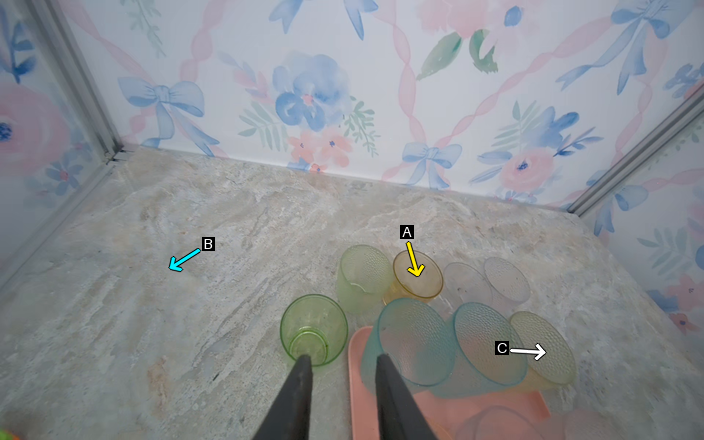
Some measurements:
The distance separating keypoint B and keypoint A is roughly 36.3 centimetres.
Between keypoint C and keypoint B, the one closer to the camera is keypoint C.
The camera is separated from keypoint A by 37.4 centimetres.
